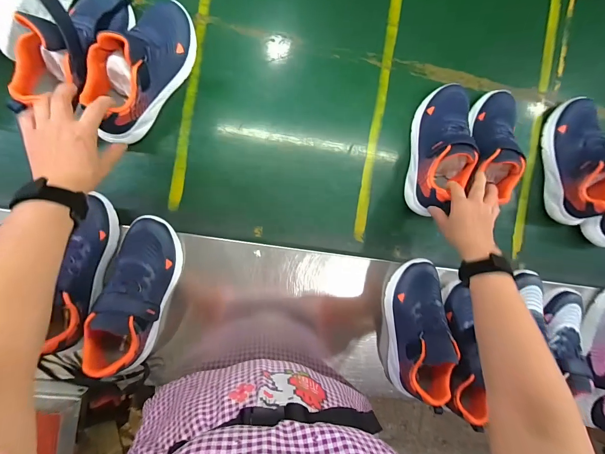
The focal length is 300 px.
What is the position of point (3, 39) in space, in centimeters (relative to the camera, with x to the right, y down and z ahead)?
(-44.5, -27.8, 44.8)

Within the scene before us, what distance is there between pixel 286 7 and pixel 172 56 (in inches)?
13.96

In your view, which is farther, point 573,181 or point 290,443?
point 573,181

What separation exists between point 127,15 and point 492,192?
2.201ft

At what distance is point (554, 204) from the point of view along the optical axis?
2.072 ft

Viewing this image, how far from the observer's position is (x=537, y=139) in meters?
0.65

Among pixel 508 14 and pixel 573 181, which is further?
pixel 508 14

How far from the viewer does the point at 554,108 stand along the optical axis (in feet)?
2.10

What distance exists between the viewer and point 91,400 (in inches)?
29.78

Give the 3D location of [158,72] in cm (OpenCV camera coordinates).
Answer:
(-23.3, -24.9, 48.6)

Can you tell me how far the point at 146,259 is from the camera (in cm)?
46.5

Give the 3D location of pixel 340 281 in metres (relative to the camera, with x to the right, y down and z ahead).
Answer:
(0.070, 0.101, 0.553)

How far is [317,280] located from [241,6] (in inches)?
25.76

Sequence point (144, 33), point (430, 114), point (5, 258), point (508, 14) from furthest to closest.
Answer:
point (508, 14), point (430, 114), point (144, 33), point (5, 258)

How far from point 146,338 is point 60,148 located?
11.66 inches

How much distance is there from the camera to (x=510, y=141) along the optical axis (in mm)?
546

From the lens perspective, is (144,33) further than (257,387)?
Yes

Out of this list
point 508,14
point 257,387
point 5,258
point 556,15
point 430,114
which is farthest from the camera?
point 508,14

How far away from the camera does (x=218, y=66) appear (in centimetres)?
56.4

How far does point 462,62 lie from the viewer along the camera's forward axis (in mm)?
868

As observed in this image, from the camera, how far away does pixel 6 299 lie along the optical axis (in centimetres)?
26.3

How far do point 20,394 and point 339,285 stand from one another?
1.400 ft

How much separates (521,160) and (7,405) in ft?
2.43
